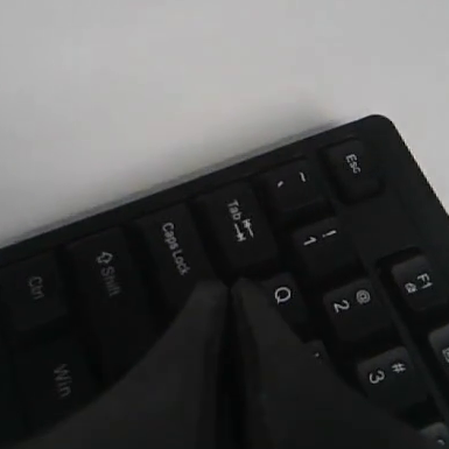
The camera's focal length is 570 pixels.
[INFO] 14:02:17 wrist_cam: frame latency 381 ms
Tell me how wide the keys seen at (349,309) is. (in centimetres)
1.4
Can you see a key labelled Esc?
Yes, there's an Esc key.
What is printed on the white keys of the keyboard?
The keys are black, not white.
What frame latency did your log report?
381 ms
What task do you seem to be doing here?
Pressing keys on a keyboard
